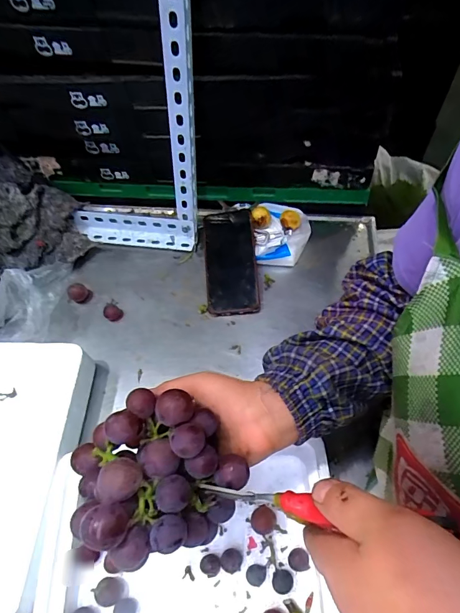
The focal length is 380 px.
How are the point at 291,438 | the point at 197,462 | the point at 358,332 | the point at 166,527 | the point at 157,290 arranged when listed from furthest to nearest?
the point at 157,290, the point at 358,332, the point at 291,438, the point at 197,462, the point at 166,527

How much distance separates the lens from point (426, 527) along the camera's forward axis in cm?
15.3

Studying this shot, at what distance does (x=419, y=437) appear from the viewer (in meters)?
0.235

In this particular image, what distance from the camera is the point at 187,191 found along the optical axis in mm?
585

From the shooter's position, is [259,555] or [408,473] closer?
[408,473]

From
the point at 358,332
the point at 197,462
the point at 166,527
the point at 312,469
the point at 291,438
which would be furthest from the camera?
the point at 312,469

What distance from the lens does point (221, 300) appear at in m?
0.570

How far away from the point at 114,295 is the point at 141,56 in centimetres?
30.5

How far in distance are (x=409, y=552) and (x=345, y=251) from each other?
0.523 m

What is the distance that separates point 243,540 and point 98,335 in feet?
1.107

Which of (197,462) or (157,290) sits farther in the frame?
(157,290)

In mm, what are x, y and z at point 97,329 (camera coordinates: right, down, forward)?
(-190, 36, 567)

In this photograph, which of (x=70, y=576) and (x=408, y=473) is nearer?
(x=408, y=473)

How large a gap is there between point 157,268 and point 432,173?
0.744 metres

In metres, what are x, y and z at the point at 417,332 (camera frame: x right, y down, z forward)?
(0.130, 0.018, 0.256)

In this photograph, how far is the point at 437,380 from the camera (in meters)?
0.224

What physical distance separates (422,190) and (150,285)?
723 mm

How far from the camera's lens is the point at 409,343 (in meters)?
0.260

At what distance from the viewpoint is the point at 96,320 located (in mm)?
576

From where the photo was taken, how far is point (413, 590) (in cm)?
13.4

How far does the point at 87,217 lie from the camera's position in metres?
0.658

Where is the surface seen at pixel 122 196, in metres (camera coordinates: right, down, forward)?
(-0.177, -0.180, 0.675)

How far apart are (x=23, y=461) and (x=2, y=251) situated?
12.83 inches
